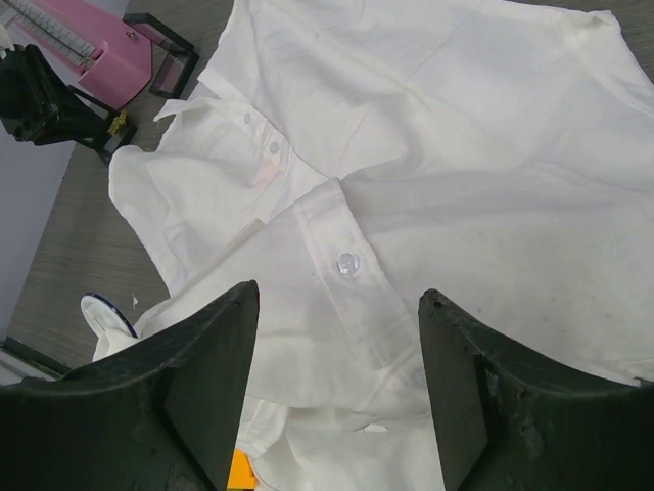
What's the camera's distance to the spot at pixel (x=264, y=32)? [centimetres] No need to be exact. approx. 46 cm
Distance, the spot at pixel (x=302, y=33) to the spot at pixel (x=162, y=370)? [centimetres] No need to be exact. approx. 42 cm
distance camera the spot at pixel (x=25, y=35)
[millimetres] approx. 602 mm
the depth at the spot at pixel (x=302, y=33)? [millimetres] approx. 428 mm
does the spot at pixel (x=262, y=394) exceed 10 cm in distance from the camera yes
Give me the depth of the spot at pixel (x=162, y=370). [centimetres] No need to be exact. approx. 8 cm
